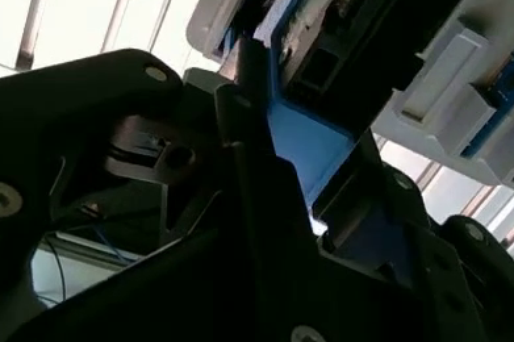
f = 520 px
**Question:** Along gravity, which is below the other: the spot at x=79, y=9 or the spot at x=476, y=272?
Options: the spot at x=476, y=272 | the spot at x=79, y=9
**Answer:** the spot at x=79, y=9

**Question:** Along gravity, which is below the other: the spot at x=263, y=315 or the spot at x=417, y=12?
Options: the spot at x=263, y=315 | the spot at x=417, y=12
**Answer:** the spot at x=417, y=12

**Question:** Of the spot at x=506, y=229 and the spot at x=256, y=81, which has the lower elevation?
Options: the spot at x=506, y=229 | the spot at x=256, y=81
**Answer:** the spot at x=506, y=229

